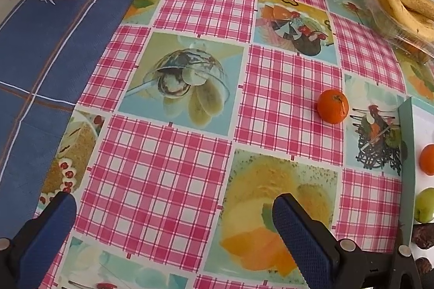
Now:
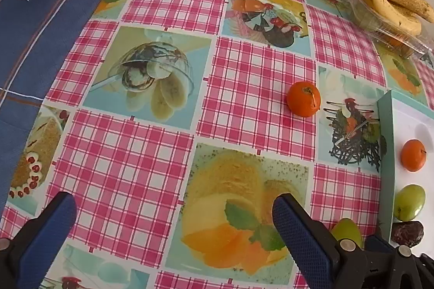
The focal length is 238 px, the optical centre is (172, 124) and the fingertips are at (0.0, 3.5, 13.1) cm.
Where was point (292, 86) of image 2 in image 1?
[322, 94]
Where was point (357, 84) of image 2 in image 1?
[380, 91]
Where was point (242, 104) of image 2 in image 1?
[276, 111]
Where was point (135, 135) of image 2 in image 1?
[174, 141]
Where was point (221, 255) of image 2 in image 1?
[257, 258]
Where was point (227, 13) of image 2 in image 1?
[257, 21]
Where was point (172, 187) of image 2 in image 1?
[212, 193]
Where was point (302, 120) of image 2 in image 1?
[331, 126]
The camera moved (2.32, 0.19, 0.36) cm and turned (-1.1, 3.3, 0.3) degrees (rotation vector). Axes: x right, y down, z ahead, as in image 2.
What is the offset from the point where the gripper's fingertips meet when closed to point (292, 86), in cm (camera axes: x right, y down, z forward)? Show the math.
Match in image 1: (322, 94)
Lens distortion: too large to triangulate
Depth: about 20.8 cm
Right of the camera: about 11.7 cm
Down from the camera: about -3.7 cm
Offset = (right, down, depth) - fingertips = (11.7, -3.7, 20.8) - (0.0, 3.5, 13.1) = (11.7, -7.2, 7.7) cm
Between the fingers? no
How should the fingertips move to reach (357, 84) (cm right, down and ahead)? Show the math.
Match in image 1: (380, 91)
Lens distortion: too large to triangulate
Depth: about 22.6 cm
Right of the camera: about 23.0 cm
Down from the camera: about -4.9 cm
Offset = (right, down, depth) - fingertips = (23.0, -4.9, 22.6) - (0.0, 3.5, 13.1) = (23.0, -8.4, 9.5) cm
Between the fingers? no
